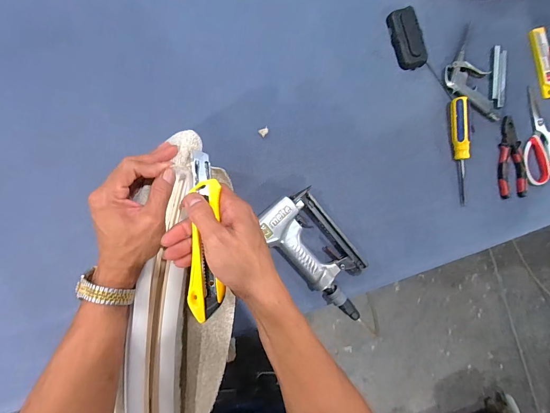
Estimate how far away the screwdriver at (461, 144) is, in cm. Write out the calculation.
Opposite edges: (458, 96), (463, 205)
Real size across the view ~ 20.1 cm
Apparent size = sqrt((463 - 458)**2 + (205 - 96)**2) = 109 px
Focal length ~ 300 px
Distance = focal length * real size / apparent size = 300 * 20.1 / 109 = 55.3 cm
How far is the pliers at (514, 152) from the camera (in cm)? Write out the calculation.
Opposite edges: (510, 116), (518, 197)
Real size across the view ~ 15.5 cm
Apparent size = sqrt((518 - 510)**2 + (197 - 116)**2) = 81 px
Distance = focal length * real size / apparent size = 300 * 15.5 / 81 = 57.4 cm
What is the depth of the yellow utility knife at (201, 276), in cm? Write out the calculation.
Opposite edges: (206, 153), (203, 322)
Real size across the view ~ 17.1 cm
Apparent size = sqrt((206 - 203)**2 + (322 - 153)**2) = 169 px
Distance = focal length * real size / apparent size = 300 * 17.1 / 169 = 30.4 cm
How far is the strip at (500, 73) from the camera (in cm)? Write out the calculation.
Opposite edges: (500, 45), (497, 109)
Real size across the view ~ 12.2 cm
Apparent size = sqrt((500 - 497)**2 + (109 - 45)**2) = 64 px
Distance = focal length * real size / apparent size = 300 * 12.2 / 64 = 57.2 cm
